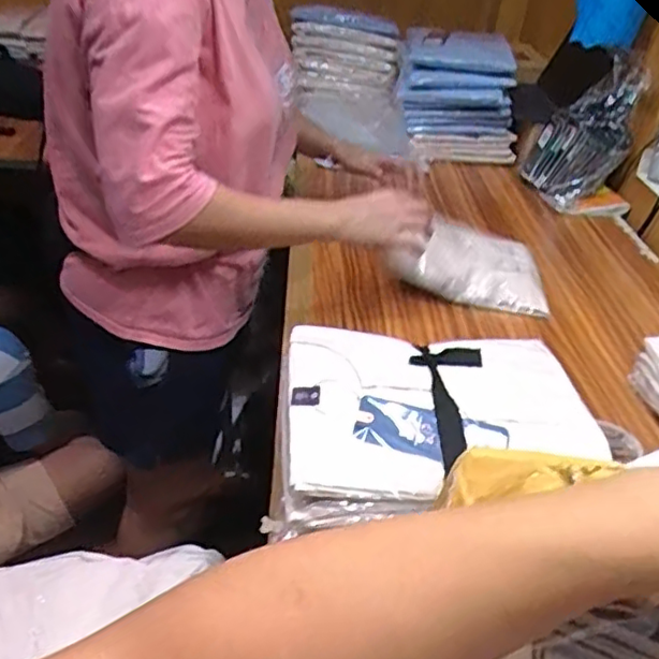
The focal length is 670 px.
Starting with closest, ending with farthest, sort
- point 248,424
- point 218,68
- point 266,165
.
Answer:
point 218,68 < point 266,165 < point 248,424

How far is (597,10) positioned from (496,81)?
0.21m

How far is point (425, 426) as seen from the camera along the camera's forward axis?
0.53m

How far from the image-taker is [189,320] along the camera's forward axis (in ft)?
2.89

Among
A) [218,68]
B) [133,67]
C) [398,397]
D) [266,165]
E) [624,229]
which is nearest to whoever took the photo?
[398,397]

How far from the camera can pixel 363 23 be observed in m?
1.63

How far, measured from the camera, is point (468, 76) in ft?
4.38

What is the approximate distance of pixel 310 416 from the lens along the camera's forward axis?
1.753ft

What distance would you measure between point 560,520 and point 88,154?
728 millimetres

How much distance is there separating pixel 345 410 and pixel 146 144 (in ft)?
1.10

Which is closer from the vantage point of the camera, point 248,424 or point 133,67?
point 133,67

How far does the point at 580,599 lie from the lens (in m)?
0.20

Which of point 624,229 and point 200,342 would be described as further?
point 624,229

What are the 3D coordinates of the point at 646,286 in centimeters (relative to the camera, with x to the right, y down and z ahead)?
(49.7, -6.8, 104.6)

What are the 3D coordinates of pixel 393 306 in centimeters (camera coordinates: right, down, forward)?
(8.8, -3.2, 92.5)

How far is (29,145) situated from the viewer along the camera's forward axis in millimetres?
1297

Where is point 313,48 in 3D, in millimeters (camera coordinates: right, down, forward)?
(-36, -658, 1566)

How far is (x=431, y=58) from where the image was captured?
134.1 centimetres

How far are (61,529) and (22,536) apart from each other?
8.3cm

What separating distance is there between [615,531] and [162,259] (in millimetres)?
715

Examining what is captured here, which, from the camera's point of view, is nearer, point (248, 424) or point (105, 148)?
point (105, 148)

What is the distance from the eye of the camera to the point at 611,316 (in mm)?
954

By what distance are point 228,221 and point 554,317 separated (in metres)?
0.47
